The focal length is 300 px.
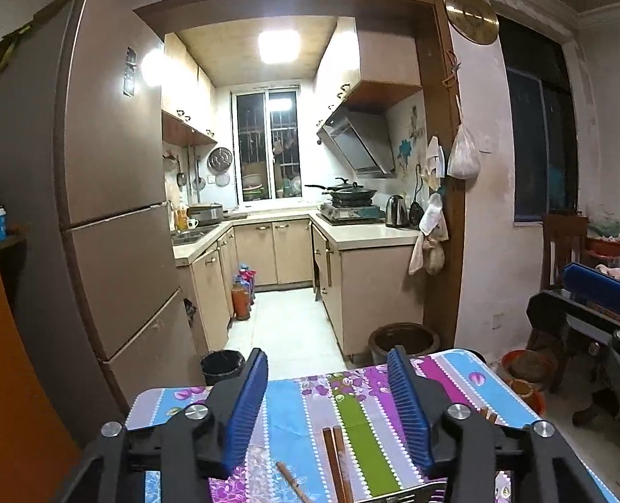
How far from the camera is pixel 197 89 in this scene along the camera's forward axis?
2265 mm

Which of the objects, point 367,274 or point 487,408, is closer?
point 487,408

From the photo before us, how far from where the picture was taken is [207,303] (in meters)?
1.77

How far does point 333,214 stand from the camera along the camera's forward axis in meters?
2.13

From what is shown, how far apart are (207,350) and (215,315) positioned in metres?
0.31

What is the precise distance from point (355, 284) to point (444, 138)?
0.91 metres

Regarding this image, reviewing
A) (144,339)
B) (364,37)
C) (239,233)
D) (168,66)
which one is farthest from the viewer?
(239,233)

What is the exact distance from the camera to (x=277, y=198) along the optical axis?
138.10 inches

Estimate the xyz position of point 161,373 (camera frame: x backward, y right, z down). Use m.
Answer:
(-0.870, -0.507, 0.398)

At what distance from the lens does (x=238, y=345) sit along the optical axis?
6.961 ft

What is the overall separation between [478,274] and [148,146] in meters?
1.59

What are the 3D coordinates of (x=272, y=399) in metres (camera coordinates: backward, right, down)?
(-0.533, -0.075, 0.285)

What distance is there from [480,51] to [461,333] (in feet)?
5.08

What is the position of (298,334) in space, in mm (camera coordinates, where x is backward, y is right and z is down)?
(-2254, -90, 634)

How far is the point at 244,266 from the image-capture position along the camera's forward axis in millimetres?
3005

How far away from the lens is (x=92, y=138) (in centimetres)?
59.4

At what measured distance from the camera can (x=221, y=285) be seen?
86.29 inches

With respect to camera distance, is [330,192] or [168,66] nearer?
[168,66]

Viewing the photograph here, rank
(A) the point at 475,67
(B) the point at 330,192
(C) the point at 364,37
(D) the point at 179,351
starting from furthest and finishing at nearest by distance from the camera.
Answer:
(B) the point at 330,192 → (C) the point at 364,37 → (A) the point at 475,67 → (D) the point at 179,351

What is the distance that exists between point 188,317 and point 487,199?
5.517ft

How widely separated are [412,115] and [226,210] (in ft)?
7.48

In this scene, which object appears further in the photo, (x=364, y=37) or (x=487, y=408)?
(x=364, y=37)

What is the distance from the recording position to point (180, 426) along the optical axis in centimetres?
6.8
